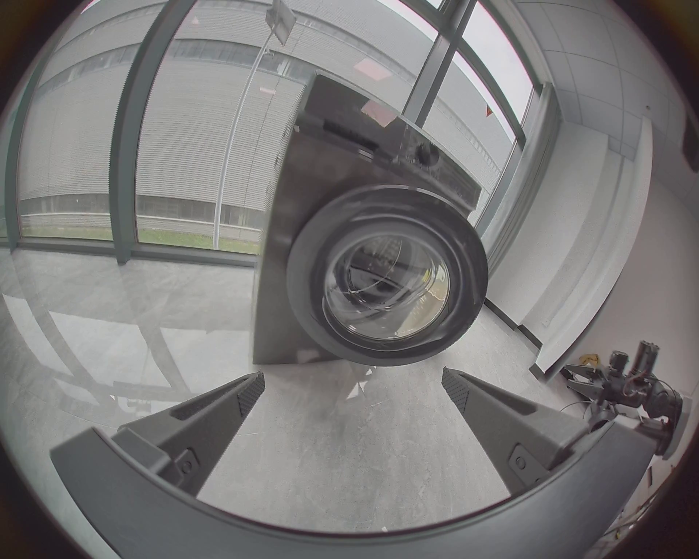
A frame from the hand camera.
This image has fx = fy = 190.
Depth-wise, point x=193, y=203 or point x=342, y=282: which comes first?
point x=342, y=282
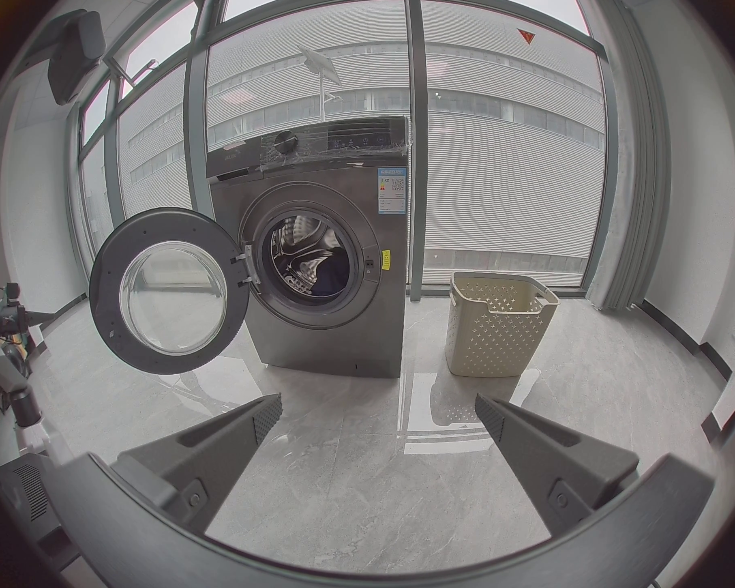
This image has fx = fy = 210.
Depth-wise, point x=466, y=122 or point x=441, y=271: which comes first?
point x=466, y=122
